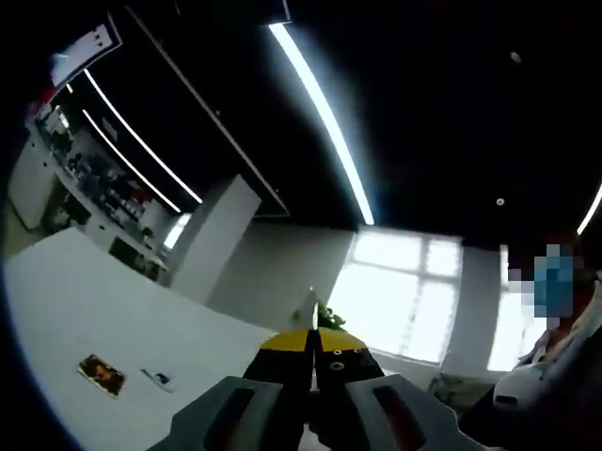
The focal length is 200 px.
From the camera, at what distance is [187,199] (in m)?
4.601

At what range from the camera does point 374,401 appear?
4.4 cm

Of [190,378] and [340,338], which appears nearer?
[340,338]

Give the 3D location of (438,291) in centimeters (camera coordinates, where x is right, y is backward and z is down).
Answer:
(169.1, -217.7, 71.7)

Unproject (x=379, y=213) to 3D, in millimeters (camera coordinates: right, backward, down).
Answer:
(1110, -3073, -381)

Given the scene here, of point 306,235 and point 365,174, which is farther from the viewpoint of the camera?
point 306,235

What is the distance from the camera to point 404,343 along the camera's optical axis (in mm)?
2030

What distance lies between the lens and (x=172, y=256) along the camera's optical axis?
2.528m

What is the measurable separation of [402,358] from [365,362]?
2574mm

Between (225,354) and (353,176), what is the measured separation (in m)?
2.079

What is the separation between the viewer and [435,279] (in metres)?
2.282

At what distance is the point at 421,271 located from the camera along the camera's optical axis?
244.0 cm

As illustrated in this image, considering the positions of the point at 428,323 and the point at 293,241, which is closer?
the point at 428,323

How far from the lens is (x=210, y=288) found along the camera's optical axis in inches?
109.14

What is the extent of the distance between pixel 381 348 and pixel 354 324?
50.3 centimetres

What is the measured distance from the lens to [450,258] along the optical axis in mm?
2323

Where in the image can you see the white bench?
(113, 330)

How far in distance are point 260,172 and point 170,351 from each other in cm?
285.2
